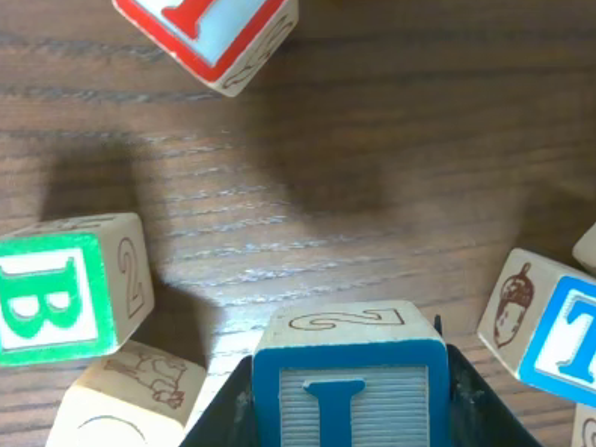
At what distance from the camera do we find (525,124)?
140 millimetres

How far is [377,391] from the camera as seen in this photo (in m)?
0.075

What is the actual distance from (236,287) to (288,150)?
4.4cm

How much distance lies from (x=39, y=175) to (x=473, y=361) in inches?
5.59

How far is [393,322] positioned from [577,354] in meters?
0.067

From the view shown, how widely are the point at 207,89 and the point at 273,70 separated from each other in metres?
0.020

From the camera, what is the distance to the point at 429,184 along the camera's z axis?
144 millimetres

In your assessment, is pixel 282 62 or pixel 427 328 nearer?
pixel 427 328

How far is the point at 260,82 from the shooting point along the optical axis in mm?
140

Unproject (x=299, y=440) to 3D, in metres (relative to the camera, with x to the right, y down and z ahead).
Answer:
(0.000, 0.033, 0.075)

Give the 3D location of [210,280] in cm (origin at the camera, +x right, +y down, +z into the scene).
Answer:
(-2.6, 1.7, 15.0)

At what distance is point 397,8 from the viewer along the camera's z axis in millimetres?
136

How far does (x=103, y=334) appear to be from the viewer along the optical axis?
0.121m

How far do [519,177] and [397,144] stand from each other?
0.128 feet

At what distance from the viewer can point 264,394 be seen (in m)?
0.075

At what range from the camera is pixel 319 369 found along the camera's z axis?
2.94 inches

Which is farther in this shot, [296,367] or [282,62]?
[282,62]

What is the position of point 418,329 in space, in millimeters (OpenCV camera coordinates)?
(20, 17, 79)

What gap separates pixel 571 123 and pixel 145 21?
0.120m

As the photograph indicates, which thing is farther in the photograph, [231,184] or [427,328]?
[231,184]

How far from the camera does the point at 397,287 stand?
149 millimetres
